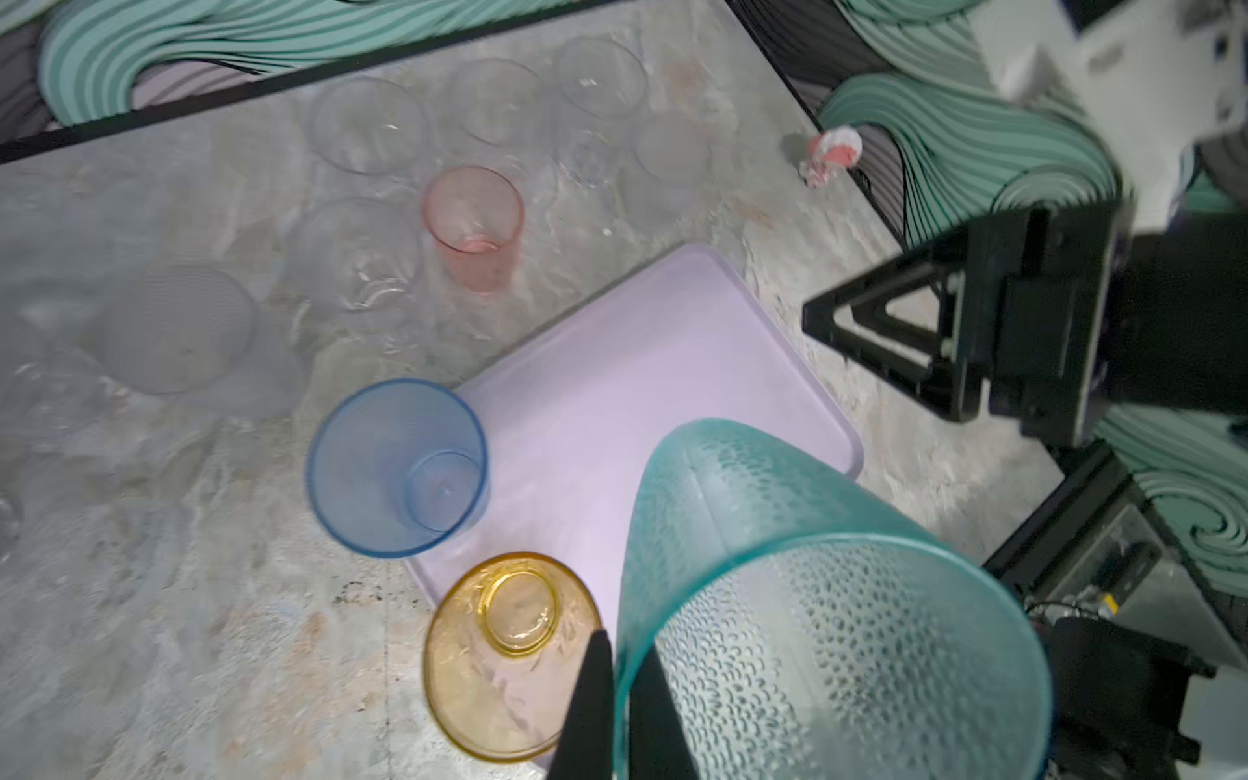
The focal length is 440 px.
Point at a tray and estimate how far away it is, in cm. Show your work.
Pixel: (641, 377)
Edges: (421, 589), (790, 342)
Size in pixels = √((790 - 421)² + (589 - 342)²) = 444 px
Real size ≈ 38.7 cm
Distance from the camera = focal length · real size / size in pixels = 440 · 38.7 / 444 = 38.4 cm
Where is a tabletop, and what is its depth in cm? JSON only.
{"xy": [168, 641], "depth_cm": 29.4}
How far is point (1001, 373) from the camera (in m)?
0.137
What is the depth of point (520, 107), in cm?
46.4
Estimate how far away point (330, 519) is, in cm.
20.5
